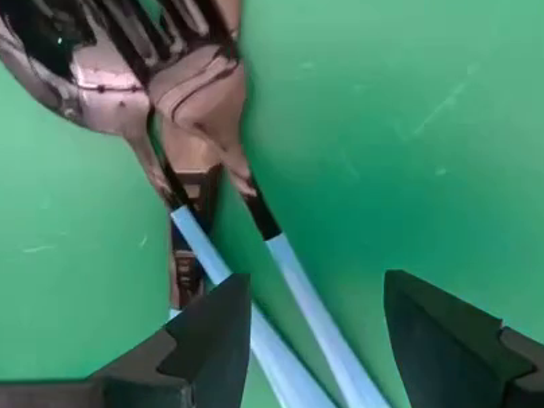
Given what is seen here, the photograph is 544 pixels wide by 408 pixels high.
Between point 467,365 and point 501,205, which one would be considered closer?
point 467,365

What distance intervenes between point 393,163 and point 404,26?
3.2 centimetres

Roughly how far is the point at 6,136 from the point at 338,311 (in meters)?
0.10

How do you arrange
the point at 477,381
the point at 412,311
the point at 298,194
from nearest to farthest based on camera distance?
1. the point at 477,381
2. the point at 412,311
3. the point at 298,194

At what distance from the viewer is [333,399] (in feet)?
0.39

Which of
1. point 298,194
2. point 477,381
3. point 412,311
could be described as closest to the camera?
point 477,381

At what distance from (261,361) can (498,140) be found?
0.08m

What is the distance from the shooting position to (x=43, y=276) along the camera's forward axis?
0.12 meters

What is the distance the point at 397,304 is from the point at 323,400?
4.1cm

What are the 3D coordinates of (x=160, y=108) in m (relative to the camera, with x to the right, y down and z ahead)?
(-0.026, -0.022, 0.102)

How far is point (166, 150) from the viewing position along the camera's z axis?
10.6cm

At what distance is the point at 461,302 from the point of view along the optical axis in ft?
0.29

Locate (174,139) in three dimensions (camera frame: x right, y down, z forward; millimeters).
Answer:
(-23, -15, 105)

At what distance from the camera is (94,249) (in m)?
0.11

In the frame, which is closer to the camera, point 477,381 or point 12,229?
point 477,381

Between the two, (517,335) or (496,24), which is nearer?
(517,335)

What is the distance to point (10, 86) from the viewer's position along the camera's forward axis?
4.21 inches

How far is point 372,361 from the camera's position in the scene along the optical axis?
118mm

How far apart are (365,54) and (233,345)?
0.237 ft

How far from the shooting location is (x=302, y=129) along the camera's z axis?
0.352 feet

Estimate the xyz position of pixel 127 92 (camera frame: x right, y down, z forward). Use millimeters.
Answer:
(-33, -25, 101)

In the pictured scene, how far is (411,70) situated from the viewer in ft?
0.34

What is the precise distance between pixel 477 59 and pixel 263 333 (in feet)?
0.28
